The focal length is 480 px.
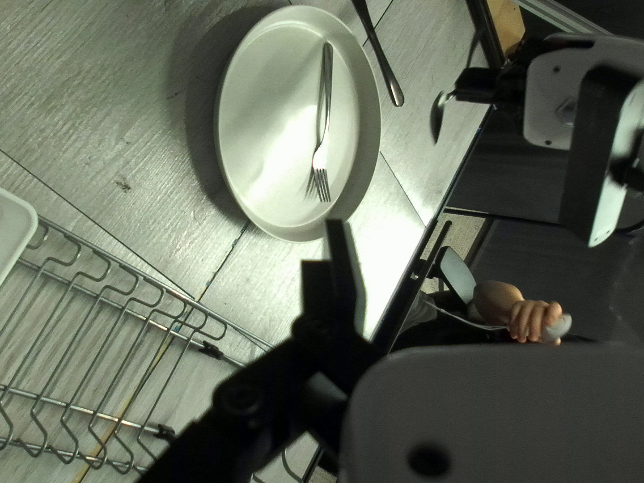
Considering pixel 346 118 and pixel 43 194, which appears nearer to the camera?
pixel 43 194

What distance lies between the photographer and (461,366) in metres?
0.08

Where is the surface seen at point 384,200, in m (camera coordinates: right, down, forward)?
(0.090, -0.060, 0.704)

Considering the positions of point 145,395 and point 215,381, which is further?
point 215,381

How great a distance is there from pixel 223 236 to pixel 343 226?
1.243ft

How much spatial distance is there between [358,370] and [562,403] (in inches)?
1.40

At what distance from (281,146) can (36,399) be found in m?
0.34

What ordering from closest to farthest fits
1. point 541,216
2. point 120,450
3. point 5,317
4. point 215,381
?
point 5,317 < point 120,450 < point 215,381 < point 541,216

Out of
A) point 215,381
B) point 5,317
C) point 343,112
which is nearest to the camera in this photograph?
point 5,317

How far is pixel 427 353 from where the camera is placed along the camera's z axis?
0.08 metres

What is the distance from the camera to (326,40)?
0.56 m

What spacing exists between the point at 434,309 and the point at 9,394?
1171mm

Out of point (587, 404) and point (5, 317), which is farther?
point (5, 317)

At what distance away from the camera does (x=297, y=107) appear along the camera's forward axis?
0.55 meters

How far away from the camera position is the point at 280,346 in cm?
10.8

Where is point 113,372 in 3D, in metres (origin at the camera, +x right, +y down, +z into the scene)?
(-0.191, 0.120, 0.429)

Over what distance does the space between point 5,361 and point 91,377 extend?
0.242ft

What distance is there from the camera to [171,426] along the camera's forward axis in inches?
19.20

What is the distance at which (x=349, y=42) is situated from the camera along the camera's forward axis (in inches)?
22.31

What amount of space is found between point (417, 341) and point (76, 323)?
975 mm

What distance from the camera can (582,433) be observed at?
0.227 ft

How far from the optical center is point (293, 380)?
0.10 metres

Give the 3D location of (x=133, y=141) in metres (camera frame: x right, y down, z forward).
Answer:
(-0.165, -0.088, 0.412)
